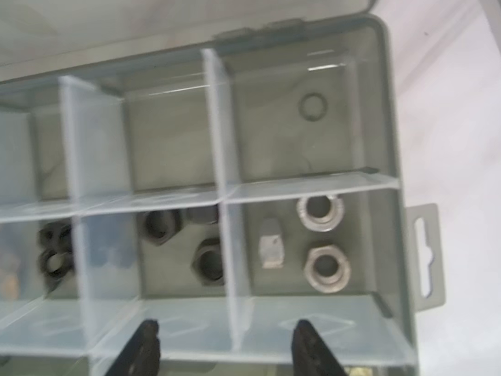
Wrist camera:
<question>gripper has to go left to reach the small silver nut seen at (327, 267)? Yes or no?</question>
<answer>no</answer>
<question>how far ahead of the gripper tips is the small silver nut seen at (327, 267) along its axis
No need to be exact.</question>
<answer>Looks like 0.07 metres.</answer>
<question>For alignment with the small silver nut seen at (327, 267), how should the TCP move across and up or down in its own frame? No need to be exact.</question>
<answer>You'd move 0.06 metres right and 0.04 metres down.</answer>
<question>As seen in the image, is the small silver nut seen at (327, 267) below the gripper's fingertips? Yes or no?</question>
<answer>No.</answer>
